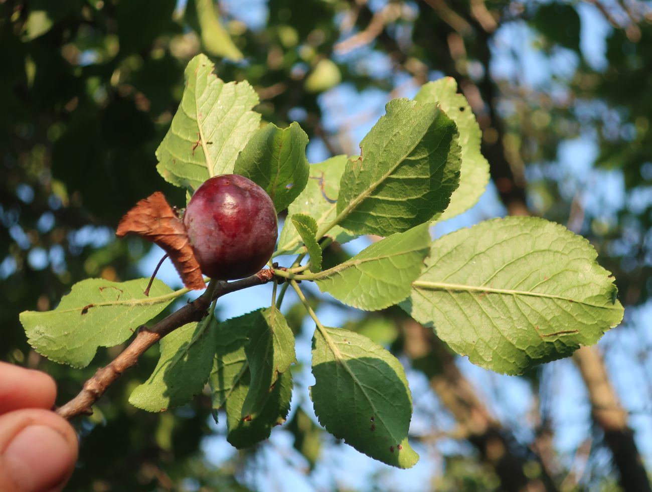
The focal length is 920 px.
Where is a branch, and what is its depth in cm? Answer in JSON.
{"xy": [151, 339], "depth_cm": 25.1}
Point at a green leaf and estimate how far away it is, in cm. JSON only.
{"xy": [514, 293], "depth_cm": 28.6}
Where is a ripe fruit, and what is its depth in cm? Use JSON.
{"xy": [231, 226], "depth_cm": 25.3}
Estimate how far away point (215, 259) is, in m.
0.25
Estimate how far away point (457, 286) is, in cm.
29.4
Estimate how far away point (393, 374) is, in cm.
28.8
